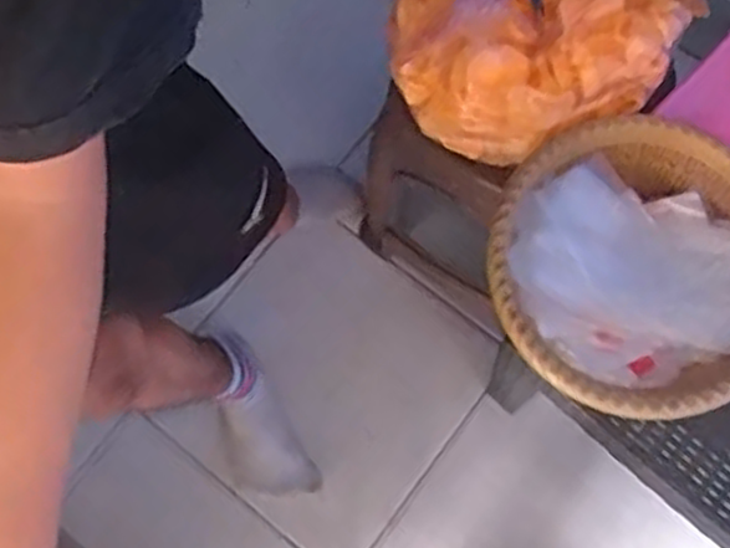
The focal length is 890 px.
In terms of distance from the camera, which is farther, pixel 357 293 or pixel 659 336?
pixel 357 293

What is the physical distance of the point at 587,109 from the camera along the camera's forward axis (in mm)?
808

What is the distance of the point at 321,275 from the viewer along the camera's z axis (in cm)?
141.3

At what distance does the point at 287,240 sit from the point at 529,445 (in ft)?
1.589

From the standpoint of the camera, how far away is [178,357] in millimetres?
1042

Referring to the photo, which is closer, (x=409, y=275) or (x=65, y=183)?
(x=65, y=183)

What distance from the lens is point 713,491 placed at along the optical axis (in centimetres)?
84.1

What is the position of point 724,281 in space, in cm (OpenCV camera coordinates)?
(33.2, 0.8, 79.9)

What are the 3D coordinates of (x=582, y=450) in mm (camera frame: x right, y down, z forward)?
(308, 248, 1262)

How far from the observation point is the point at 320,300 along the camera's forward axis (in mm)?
1409

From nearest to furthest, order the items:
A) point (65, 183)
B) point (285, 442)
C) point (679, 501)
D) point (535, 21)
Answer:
point (65, 183) < point (535, 21) < point (679, 501) < point (285, 442)

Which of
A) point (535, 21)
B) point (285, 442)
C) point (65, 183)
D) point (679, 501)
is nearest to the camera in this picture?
point (65, 183)

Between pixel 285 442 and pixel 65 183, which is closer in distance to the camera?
pixel 65 183

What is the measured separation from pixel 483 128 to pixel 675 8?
0.687 feet

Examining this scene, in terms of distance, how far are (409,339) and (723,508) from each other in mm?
612

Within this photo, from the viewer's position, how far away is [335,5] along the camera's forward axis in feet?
5.796

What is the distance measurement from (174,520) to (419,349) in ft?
1.354

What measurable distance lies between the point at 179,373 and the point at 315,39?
3.144 ft

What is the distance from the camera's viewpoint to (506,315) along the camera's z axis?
778 millimetres

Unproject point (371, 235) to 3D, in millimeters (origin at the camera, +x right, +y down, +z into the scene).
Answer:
(11, -61, 1393)

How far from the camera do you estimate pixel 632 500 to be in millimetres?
1229

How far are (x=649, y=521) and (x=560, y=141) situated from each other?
0.622 metres

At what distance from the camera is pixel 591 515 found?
1249 millimetres
